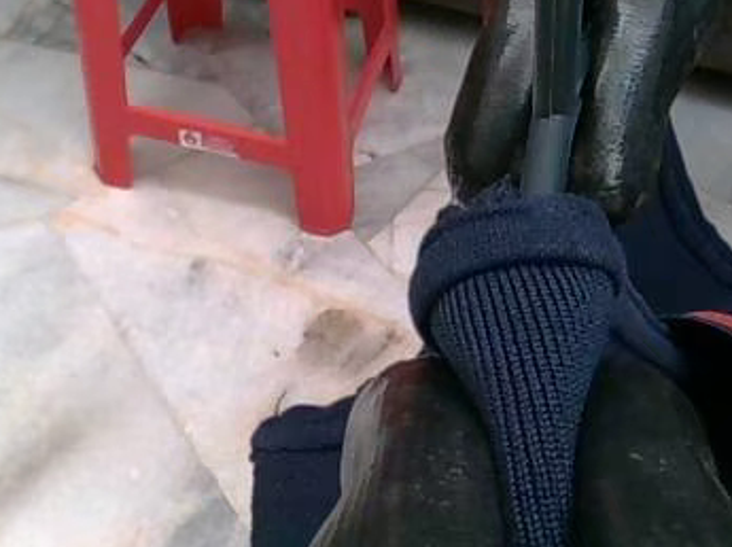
Checking the surface at 94,28 against the surface at 565,526, the one with less depth is the surface at 565,526.
Measured in 3D, the distance from the surface at 98,497 to the surface at 94,28 is 52 centimeters.
Checking the surface at 387,140 against the surface at 111,81, the farther from the camera turns out to be the surface at 387,140.
Between the surface at 98,497 and the surface at 202,26, the one closer to the camera is the surface at 98,497.
